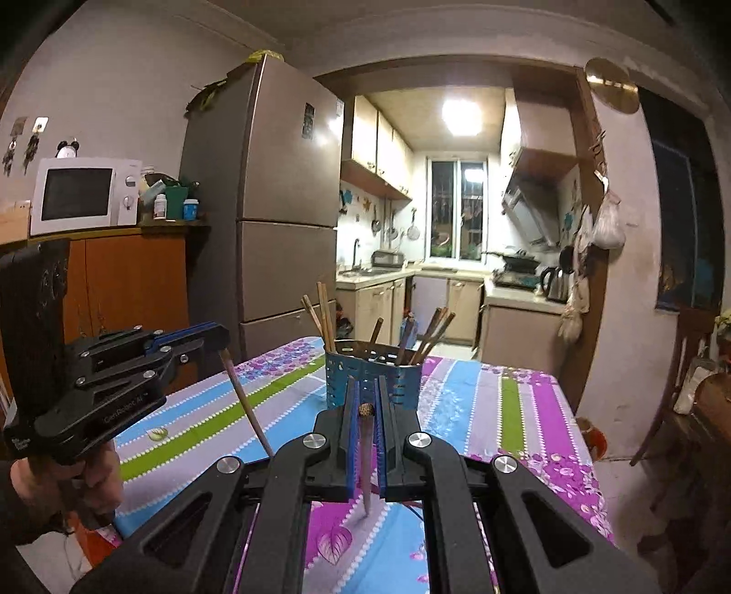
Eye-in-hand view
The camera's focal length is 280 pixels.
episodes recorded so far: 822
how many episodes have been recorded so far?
822 episodes have been recorded so far.
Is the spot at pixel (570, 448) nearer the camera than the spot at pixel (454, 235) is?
Yes.
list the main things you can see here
fridge, microwave, striped tablecloth, blue holder, chopsticks, grippers, kettle
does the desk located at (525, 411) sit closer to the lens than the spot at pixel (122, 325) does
Yes.
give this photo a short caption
gripping a chopstick at the kitchen table
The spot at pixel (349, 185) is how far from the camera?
I'd estimate 256.8cm.
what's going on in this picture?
two black grippers are holding thin sticks over a table with a colorful striped cloth, with a blue holder of more sticks in the middle and a lit kitchen behind.
